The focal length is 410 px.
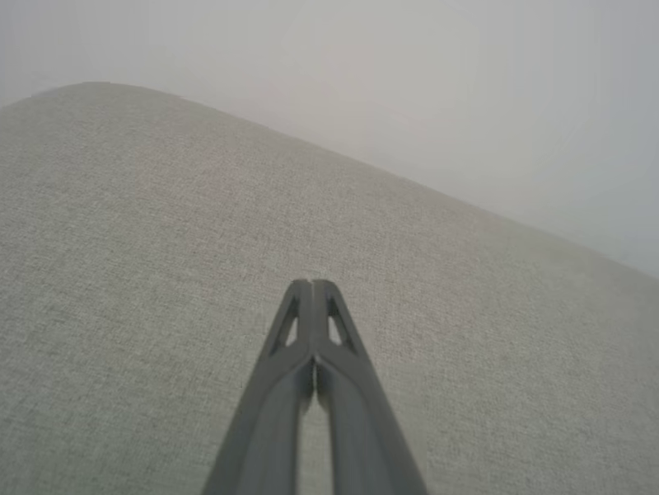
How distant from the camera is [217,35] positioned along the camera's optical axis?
0.542 metres

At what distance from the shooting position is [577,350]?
0.993 ft

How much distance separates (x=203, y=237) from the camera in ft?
0.889

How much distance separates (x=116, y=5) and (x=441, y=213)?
514 mm

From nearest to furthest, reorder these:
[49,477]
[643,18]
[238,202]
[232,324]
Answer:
[49,477], [232,324], [238,202], [643,18]

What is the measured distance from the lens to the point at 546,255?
39.8cm

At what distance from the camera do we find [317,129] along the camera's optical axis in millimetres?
618

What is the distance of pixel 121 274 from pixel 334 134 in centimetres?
45.3

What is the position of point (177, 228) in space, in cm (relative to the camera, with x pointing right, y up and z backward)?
(-10.2, 1.2, -27.0)

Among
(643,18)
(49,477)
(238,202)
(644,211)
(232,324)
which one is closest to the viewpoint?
(49,477)

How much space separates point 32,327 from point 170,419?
8.2cm

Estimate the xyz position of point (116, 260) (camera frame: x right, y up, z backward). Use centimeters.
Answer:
(-12.5, -0.8, -23.6)

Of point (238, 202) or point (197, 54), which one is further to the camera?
point (197, 54)

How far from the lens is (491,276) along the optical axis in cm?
34.0

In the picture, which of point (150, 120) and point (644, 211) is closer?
point (150, 120)

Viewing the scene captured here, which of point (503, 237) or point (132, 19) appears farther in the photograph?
point (132, 19)

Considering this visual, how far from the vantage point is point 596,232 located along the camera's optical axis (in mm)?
720

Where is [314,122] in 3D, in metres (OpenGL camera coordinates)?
(-0.024, 0.191, -0.612)

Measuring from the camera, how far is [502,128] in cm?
61.2

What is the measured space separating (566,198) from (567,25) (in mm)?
276

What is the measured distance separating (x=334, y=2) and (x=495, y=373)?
0.484 metres

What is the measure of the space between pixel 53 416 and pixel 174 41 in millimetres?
531

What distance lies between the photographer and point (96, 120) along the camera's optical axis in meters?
0.358
